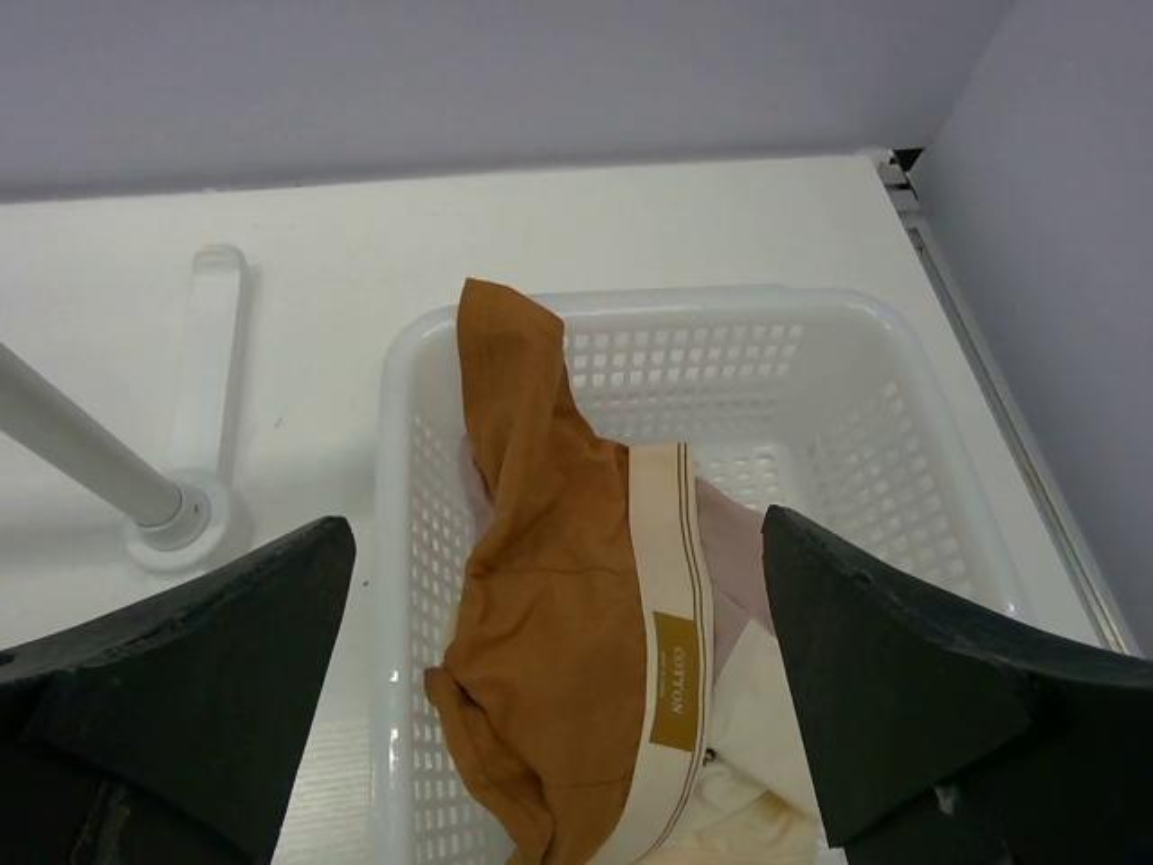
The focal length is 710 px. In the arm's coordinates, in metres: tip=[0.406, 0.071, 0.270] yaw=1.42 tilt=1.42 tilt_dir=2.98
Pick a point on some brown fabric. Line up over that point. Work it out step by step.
Brown fabric: at (537, 685)
Where the gripper would land: (547, 686)
Error right in the image ≈ -0.004 m
Error up in the image ≈ 0.000 m
Image right, in the arm's axes = (cos(yaw), sin(yaw)) = (cos(1.42), sin(1.42)) = (0.150, 0.989)
Image up, in the arm's axes = (-sin(yaw), cos(yaw)) = (-0.989, 0.150)
Move = error right × image right + error up × image up = -0.004 × (0.150, 0.989) + 0.000 × (-0.989, 0.150) = (-0.001, -0.004) m
Goal = tip + move = (0.406, 0.071) + (-0.001, -0.004) = (0.405, 0.067) m
Length of the move = √((-0.001)² + (-0.004)²) = 0.004 m
Lined up to begin with (within 0.02 m)? 0.004 < 0.02, so yes
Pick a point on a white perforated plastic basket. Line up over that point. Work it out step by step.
White perforated plastic basket: at (802, 395)
Where the gripper would land: (547, 686)
Error right in the image ≈ 0.141 m
Error up in the image ≈ 0.167 m
Image right, in the arm's axes = (cos(yaw), sin(yaw)) = (cos(1.42), sin(1.42)) = (0.150, 0.989)
Image up, in the arm's axes = (-sin(yaw), cos(yaw)) = (-0.989, 0.150)
Move = error right × image right + error up × image up = 0.141 × (0.150, 0.989) + 0.167 × (-0.989, 0.150) = (-0.144, 0.164) m
Goal = tip + move = (0.406, 0.071) + (-0.144, 0.164) = (0.262, 0.235) m
Length of the move = √((-0.144)² + 0.164²) = 0.218 m
Lined up to begin with (within 0.02 m)? 0.218 ≥ 0.02, so no
